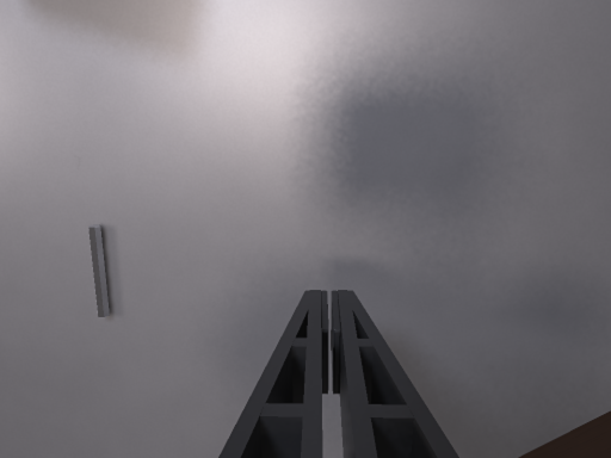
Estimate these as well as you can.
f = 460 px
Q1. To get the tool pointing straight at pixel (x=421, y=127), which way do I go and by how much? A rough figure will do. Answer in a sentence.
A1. Move 3 cm right and 4 cm up.

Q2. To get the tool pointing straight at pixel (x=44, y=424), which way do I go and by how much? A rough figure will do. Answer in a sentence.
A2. Move 11 cm left and 7 cm down.

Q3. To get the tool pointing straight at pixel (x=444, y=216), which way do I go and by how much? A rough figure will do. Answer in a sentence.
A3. Move 4 cm right and 2 cm up.

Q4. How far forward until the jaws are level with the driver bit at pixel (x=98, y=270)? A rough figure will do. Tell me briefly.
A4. Around 4 cm forward.

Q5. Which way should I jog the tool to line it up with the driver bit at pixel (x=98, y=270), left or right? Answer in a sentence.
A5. That's left.

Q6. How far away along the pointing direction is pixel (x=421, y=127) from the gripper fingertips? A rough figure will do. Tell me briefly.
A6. Around 4 cm forward.

